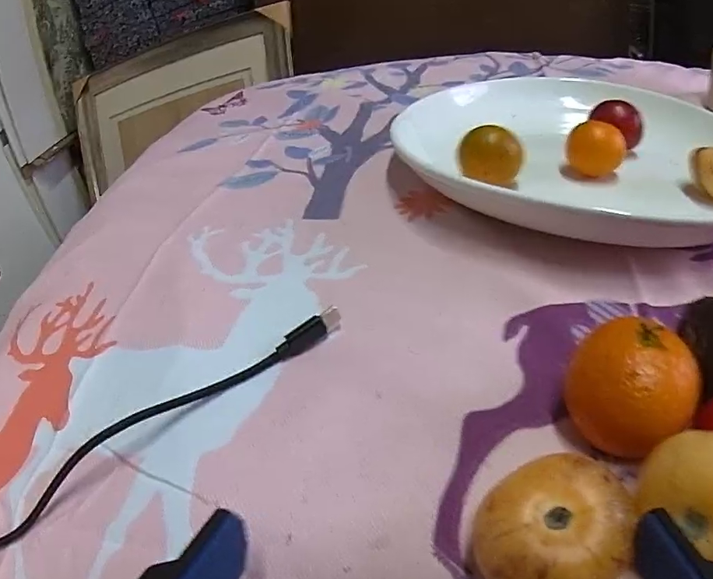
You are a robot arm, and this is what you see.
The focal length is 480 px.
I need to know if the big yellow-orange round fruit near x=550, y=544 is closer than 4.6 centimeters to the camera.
nope

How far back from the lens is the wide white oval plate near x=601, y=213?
18 centimeters

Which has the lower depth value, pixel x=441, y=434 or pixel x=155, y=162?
pixel x=441, y=434

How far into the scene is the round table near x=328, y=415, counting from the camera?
17 centimeters

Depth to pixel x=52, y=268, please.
30 centimeters

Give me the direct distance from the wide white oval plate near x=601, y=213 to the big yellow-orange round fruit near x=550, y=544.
14 centimeters

